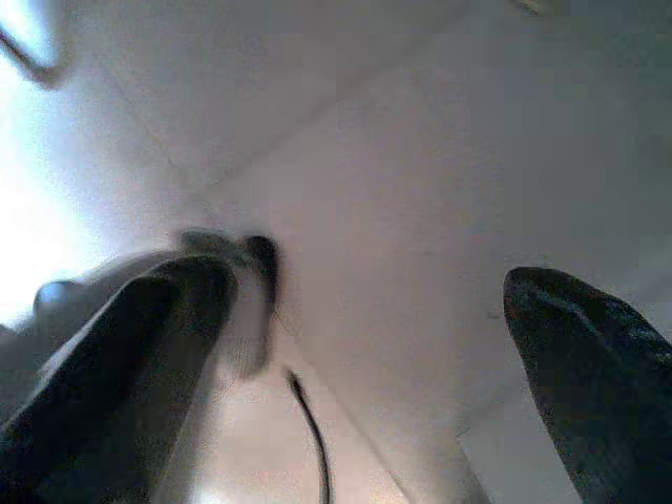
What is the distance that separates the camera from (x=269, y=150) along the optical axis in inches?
23.25

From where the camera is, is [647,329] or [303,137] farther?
[303,137]

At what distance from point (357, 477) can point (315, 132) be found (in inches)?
19.77

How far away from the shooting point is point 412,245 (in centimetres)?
59.8

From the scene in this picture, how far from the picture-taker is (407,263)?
600 mm

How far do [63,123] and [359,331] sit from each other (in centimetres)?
50.7

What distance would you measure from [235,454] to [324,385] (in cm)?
16.6

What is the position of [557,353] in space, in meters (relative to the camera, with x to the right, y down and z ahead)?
(0.041, 0.020, 0.079)

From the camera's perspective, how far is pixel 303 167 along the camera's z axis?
591 millimetres

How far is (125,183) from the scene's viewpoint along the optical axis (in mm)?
595

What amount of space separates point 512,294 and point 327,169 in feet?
1.68

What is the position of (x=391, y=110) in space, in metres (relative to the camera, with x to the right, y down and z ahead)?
(0.075, -0.188, 0.587)

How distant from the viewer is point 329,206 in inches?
23.40

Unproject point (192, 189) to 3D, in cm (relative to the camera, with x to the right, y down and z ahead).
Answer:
(-20.1, -8.1, 59.5)

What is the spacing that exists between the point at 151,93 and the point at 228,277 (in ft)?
1.90

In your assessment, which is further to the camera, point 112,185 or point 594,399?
point 112,185

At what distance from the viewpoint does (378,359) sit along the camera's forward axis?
611mm

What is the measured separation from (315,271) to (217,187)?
180mm

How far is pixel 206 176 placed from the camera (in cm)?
59.4

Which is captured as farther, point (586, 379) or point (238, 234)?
point (238, 234)

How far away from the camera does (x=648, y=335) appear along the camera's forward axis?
0.215 ft
